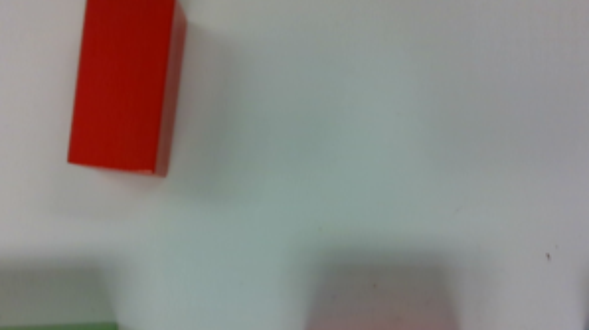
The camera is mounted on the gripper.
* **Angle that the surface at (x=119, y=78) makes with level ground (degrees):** 1
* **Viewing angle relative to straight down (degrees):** 4
